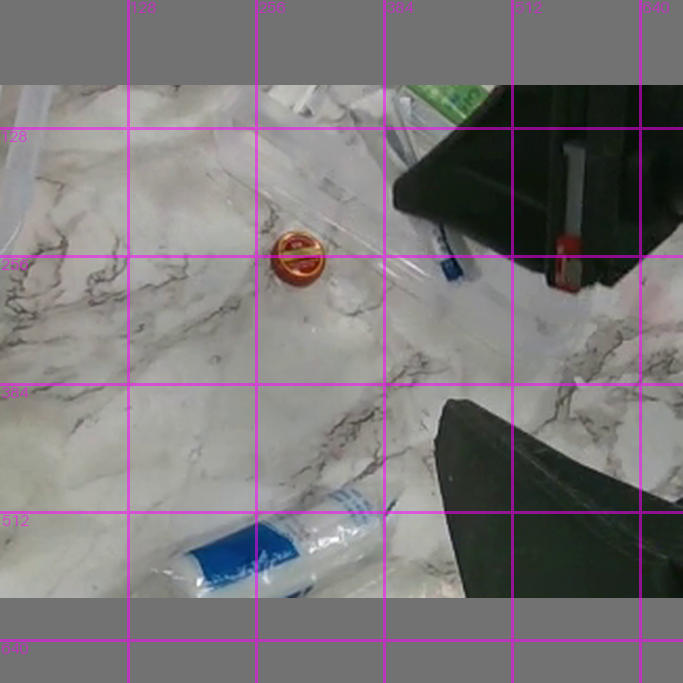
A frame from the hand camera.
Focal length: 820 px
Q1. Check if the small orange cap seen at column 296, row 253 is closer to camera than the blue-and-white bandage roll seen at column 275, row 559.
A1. No.

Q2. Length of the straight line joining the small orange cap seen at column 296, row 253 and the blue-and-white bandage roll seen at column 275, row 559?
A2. 14 centimetres.

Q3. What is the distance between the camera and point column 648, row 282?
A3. 48 centimetres.

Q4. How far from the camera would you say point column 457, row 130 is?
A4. 29 centimetres.

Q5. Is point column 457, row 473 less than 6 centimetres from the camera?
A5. No.

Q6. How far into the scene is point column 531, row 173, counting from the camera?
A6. 28 centimetres.

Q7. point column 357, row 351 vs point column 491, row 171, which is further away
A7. Point column 357, row 351.

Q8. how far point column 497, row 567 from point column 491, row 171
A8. 20 centimetres.

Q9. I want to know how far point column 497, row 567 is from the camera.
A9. 12 centimetres.

